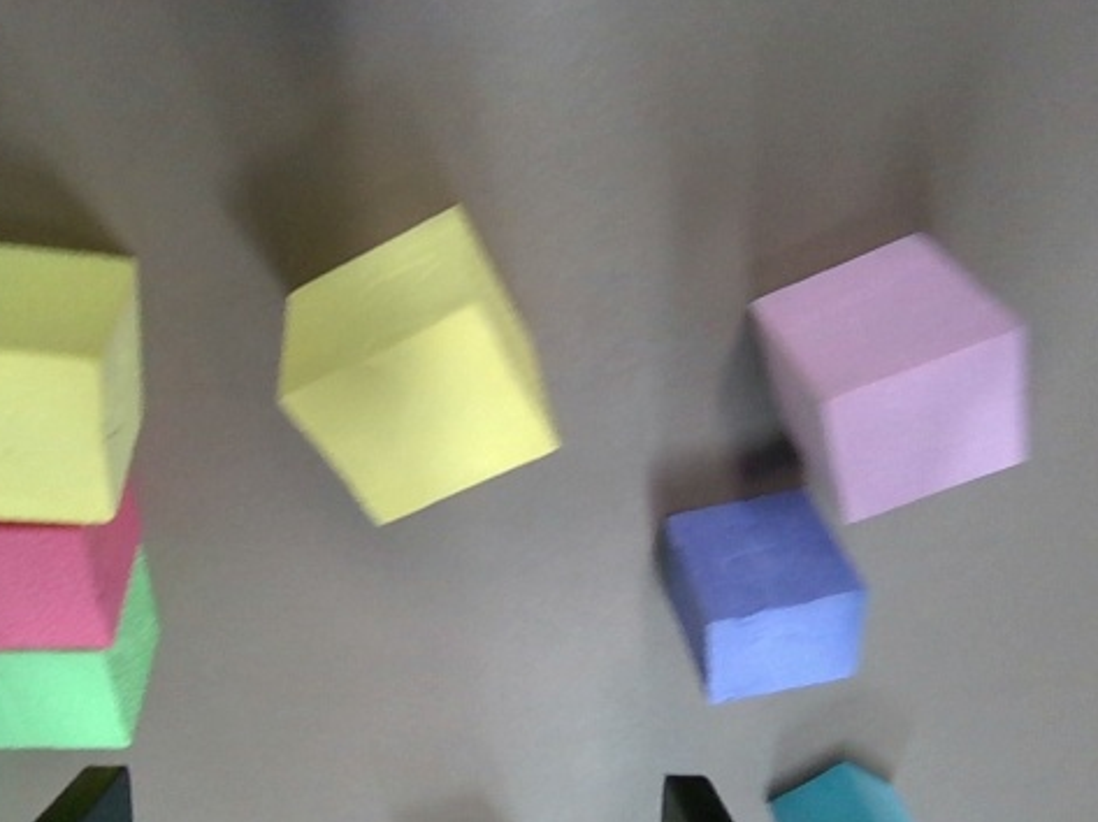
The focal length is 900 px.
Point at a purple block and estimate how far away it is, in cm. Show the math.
Location: (764, 590)
Edges: (748, 502), (785, 689)
Size in the image = √((785 − 748)² + (689 − 502)²) = 191 px
Actual size ≈ 7.8 cm
Distance from the camera = focal length × actual size ÷ size in the image = 900 × 7.8 ÷ 191 = 36.8 cm
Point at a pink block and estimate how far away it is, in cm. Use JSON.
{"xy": [894, 358], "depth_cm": 27.2}
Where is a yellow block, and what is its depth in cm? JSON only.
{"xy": [409, 377], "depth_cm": 25.3}
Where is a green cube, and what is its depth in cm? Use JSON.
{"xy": [22, 700], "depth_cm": 33.0}
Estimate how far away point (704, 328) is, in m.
0.324
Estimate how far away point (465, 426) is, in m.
0.266
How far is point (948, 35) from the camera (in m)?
0.264
